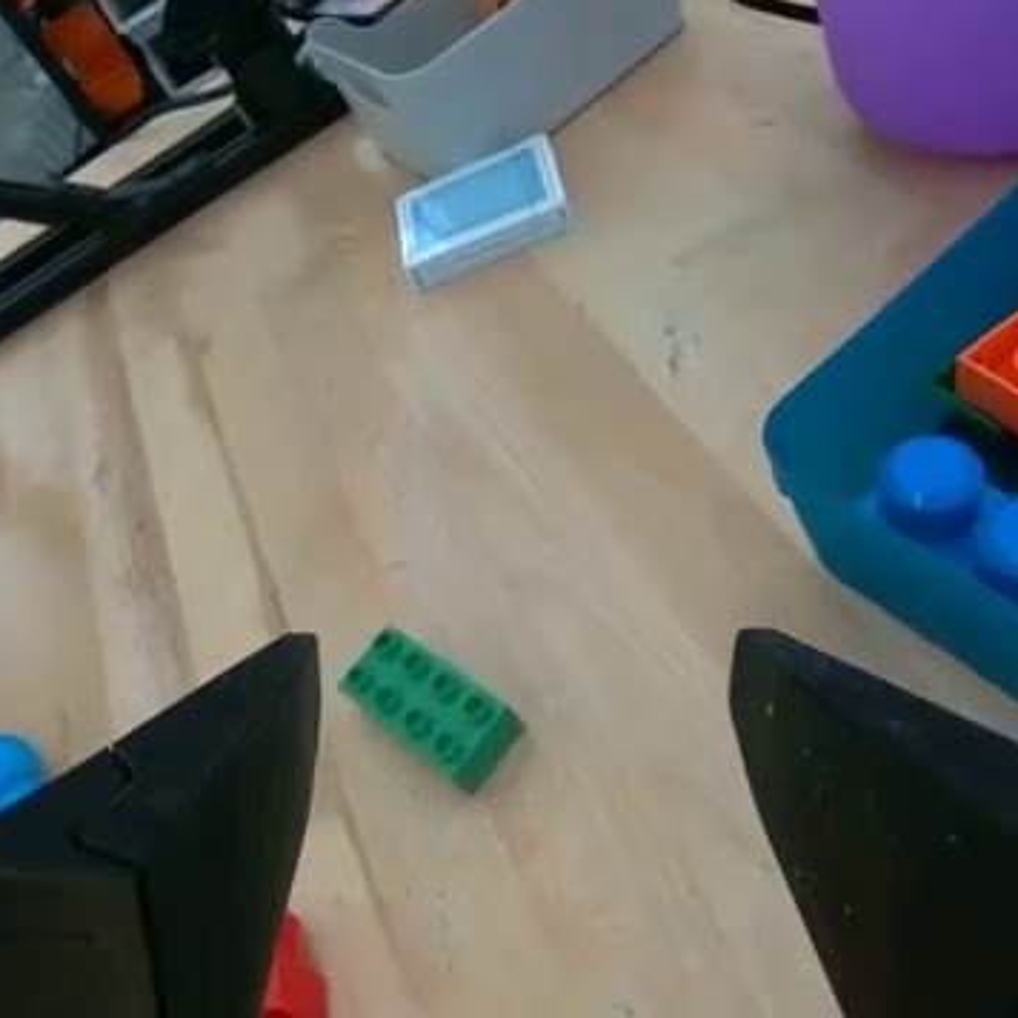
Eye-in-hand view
Give the true size of the small green plastic brick located at (413, 690) along its longest axis.
6.5 centimetres

The small green plastic brick located at (413, 690) width?
3.1 centimetres

Estimate the camera's range to the small green plastic brick located at (413, 690).
33.4 centimetres

What's the range from the camera to the teal bin?
29.8 centimetres

